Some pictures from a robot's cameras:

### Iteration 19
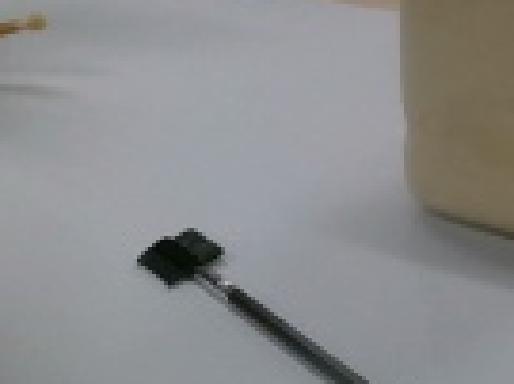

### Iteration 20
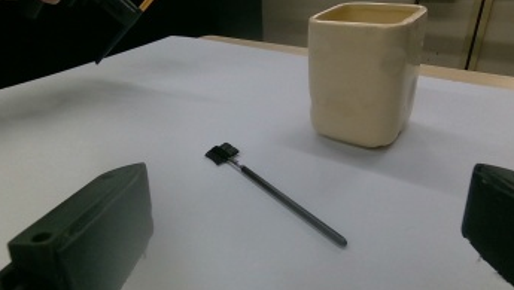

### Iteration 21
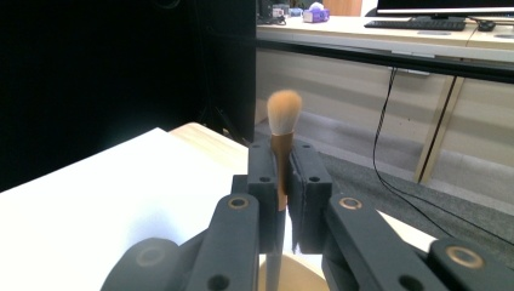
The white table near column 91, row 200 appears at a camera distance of 44.8 cm.
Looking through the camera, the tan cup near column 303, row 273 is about 21.2 cm away.
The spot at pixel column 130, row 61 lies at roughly 122.3 cm from the camera.
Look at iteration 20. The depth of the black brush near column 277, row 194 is 25.2 cm.
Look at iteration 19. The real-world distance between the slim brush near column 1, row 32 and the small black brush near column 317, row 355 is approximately 38.3 cm.
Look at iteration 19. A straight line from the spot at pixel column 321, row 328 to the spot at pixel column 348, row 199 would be 8.4 cm long.
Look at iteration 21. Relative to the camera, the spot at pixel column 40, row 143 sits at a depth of 103.0 cm.
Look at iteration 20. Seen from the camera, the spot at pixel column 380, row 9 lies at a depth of 29.4 cm.
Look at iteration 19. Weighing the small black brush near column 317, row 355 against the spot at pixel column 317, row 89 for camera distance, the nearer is the small black brush near column 317, row 355.
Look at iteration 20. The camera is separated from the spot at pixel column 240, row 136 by 33.9 cm.
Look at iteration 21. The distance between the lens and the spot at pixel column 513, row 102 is 101.8 cm.
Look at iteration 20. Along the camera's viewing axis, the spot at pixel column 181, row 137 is 35.1 cm out.
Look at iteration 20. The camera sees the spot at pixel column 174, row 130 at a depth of 36.5 cm.
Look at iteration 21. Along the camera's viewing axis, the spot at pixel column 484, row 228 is 118.3 cm out.
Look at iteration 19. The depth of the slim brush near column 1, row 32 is 55.3 cm.
